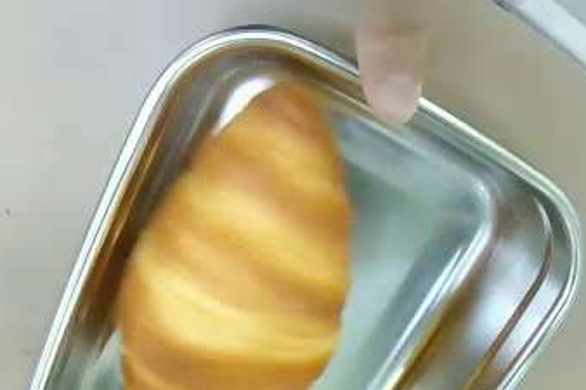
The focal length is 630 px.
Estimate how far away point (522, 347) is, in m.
0.173
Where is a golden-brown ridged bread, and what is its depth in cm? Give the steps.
Pixel: (234, 283)
Edge pixels: (124, 274), (348, 282)
Size in the image = sqrt((348 - 124)**2 + (282 - 274)**2) = 224 px
True size ~ 6.3 cm
Depth = focal length * true size / size in the image = 630 * 6.3 / 224 = 17.7 cm
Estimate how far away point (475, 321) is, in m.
0.202
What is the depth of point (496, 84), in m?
0.193
